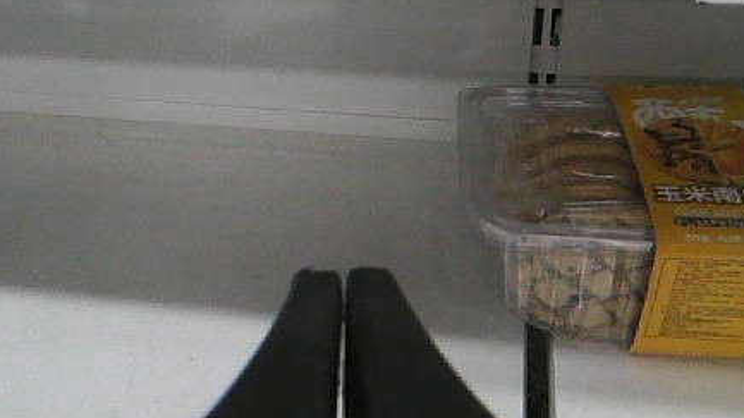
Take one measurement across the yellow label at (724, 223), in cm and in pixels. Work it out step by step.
Physical size: about 15.7 cm
Edges: (714, 87), (735, 356)
Size in the image = sqrt((735 - 714)^2 + (356 - 87)^2) = 270 px
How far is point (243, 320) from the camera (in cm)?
48.7
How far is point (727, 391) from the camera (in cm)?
42.3
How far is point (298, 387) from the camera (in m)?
0.085
